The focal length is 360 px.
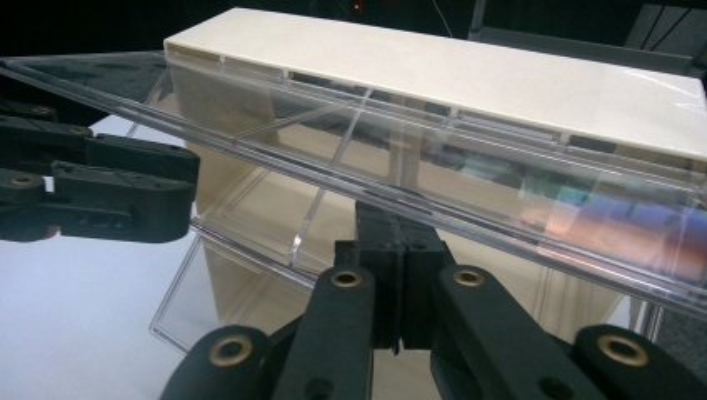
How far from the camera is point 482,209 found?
91 millimetres

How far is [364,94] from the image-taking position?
0.553 ft

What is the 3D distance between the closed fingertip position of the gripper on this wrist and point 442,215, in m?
0.028

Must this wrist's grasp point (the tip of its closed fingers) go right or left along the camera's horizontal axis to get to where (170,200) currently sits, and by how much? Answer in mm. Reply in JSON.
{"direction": "left", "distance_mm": 74}

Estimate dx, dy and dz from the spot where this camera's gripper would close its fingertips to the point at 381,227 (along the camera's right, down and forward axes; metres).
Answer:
(-0.002, -0.002, -0.022)

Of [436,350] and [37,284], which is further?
[37,284]

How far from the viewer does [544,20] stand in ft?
4.594

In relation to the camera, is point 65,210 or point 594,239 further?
point 65,210

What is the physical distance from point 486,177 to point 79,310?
438 millimetres

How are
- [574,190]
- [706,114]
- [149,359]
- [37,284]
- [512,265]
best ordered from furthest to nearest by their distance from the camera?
[37,284], [149,359], [512,265], [706,114], [574,190]

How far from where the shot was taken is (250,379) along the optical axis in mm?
50

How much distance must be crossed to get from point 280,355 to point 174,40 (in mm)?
212

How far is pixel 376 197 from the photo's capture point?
94mm

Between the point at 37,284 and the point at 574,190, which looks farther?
the point at 37,284

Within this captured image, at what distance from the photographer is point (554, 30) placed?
141.5 cm

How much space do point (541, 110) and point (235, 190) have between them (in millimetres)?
227

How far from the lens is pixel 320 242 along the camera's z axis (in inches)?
10.15

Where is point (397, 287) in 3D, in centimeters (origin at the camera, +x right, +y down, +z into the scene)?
(1.0, 1.9, 7.9)

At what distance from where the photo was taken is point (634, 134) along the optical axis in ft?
0.407

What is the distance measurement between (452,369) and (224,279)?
0.954 ft

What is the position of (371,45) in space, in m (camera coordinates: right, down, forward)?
(0.010, -0.083, 0.193)

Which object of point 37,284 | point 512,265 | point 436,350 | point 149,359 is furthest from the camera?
point 37,284

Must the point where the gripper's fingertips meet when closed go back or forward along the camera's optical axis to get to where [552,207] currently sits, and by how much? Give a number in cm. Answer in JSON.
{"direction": "back", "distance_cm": 2.1}

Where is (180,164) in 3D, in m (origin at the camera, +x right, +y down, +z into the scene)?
(-0.070, -0.015, 0.148)

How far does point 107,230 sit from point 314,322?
0.101 m

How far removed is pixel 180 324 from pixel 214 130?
0.980 ft

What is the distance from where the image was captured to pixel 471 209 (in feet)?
0.297
